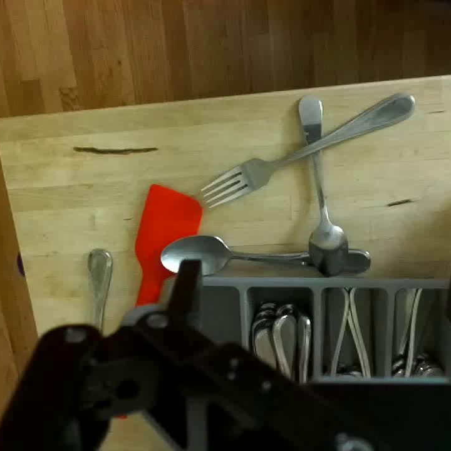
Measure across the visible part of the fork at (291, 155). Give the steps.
True size ≈ 20.3 cm
Edges: (202, 198), (413, 99)
Size in pixels = √((413 - 202)² + (198 - 99)²) = 233 px
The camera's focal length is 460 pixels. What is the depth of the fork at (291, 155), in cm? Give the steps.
Distance from the camera = focal length × true size / size in pixels = 460 × 20.3 / 233 = 40.1 cm
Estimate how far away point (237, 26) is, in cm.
124.5
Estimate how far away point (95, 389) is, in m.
0.105
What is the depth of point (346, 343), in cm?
44.1
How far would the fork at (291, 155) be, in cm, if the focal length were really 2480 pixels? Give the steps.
Distance from the camera = focal length × true size / size in pixels = 2480 × 20.3 / 233 = 216.1 cm
